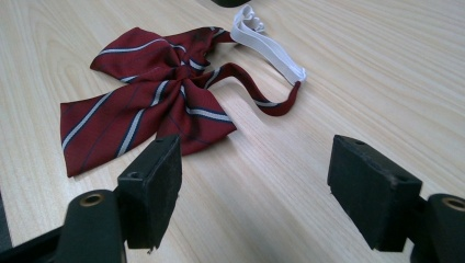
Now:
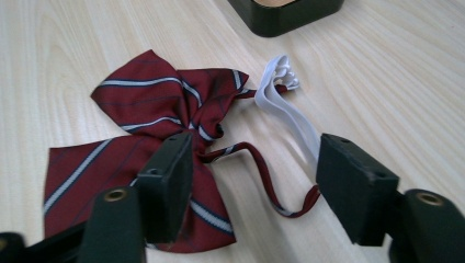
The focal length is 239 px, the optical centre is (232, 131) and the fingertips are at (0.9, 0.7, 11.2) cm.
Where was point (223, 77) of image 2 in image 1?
[202, 32]
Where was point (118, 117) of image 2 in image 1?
[118, 74]
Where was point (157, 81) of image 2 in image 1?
[147, 44]
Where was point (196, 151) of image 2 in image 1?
[189, 77]
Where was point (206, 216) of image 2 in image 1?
[208, 114]
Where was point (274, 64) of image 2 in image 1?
[241, 10]
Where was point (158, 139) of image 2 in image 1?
[156, 81]
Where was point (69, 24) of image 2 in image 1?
[62, 25]
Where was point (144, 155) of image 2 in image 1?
[145, 94]
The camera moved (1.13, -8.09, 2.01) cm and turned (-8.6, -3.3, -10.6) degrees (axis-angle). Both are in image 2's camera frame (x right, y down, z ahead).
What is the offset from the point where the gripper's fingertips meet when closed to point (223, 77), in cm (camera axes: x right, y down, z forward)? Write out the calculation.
Same point in image 1: (202, 32)
Lens distortion: small
Without the rotation = (202, 32) rotated by (8.6, 3.3, 10.6) degrees = (238, -16)
Parallax in y = -16 − 77 = -93 px
Pixels from centre = -16 − 131 = -147 px
Depth = (focal length × move down − pixels from centre × move ahead) / parallax = (239 × (-8.09) − (-147) × 2.01) / (-93) = (-1933.51 − (-295.47)) / (-93) = -1638.04 / (-93) = 17.6 cm
Right of the camera = (x − centre x) × depth / focal length = (223 − 232) × 17.6 / 239 = -0.7 cm
Down from the camera = (y − centre y) × depth / focal length = (77 − 131) × 17.6 / 239 = -4.0 cm
From the fingertips = (right, down, depth) − fingertips = (-0.7, -4.0, 17.6) − (0.9, 0.7, 11.2) = (-1.6, -4.7, 6.4) cm
Between the fingers? no
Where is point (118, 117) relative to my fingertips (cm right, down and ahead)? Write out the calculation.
Same point in image 1: (118, 74)
Lens distortion: small
Without the rotation = (118, 74) rotated by (8.6, 3.3, 10.6) degrees = (145, 17)
Parallax in y = 17 − 117 = -100 px
Pixels from centre = 17 − 131 = -114 px
Depth = (focal length × move down − pixels from centre × move ahead) / parallax = (239 × (-8.09) − (-114) × 2.01) / (-100) = (-1933.51 − (-229.14)) / (-100) = -1704.37 / (-100) = 17.0 cm
Right of the camera = (x − centre x) × depth / focal length = (118 − 232) × 17.0 / 239 = -8.1 cm
Down from the camera = (y − centre y) × depth / focal length = (117 − 131) × 17.0 / 239 = -1.0 cm
From the fingertips = (right, down, depth) − fingertips = (-8.1, -1.0, 17.0) − (0.9, 0.7, 11.2) = (-9.0, -1.7, 5.8) cm
Between the fingers? no
